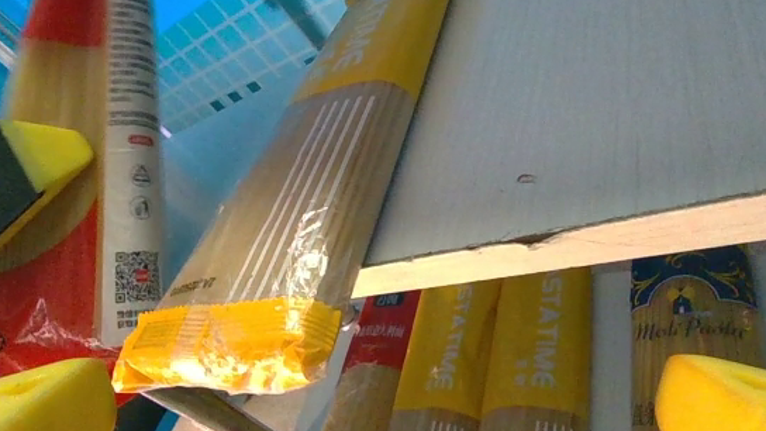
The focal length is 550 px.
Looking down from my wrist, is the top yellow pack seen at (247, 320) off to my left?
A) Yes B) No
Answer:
A
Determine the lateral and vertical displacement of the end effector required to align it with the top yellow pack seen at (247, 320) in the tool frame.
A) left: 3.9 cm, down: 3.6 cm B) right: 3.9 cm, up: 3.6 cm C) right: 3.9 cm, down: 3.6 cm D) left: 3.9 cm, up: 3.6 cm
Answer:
A
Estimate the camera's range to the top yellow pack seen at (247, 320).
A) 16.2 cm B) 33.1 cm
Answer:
A
